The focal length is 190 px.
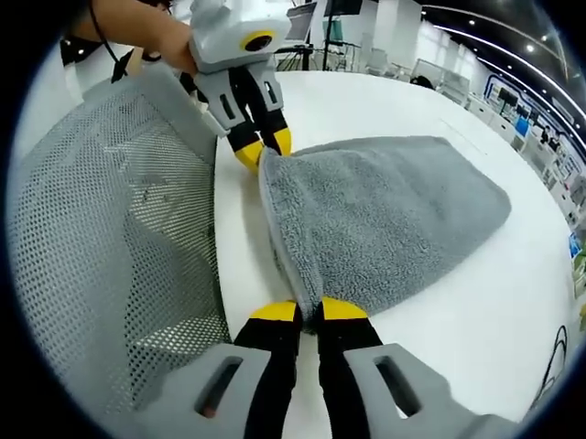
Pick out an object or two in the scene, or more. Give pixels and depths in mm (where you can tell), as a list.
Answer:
- towel (385, 219): 166 mm
- table (459, 337)

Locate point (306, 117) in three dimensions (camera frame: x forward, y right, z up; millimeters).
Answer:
(316, 6, 172)

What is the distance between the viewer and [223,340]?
11.0cm

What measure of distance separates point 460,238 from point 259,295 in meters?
0.207

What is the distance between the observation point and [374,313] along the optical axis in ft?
0.399

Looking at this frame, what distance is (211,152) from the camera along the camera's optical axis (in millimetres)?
251

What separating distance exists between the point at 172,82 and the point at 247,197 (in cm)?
22.8

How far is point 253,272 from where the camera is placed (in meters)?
0.143

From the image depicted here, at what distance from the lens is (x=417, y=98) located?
1.756 ft

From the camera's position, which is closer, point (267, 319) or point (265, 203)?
point (267, 319)

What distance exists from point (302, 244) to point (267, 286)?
42mm

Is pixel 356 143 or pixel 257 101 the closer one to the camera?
pixel 257 101

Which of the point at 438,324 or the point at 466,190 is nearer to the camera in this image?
the point at 438,324

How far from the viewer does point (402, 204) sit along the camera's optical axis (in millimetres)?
178

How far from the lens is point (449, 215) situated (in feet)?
0.564

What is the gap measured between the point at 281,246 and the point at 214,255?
6.8 centimetres

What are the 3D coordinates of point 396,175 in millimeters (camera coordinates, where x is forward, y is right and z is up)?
(204, 109, 45)

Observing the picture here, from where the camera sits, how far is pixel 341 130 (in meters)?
0.287
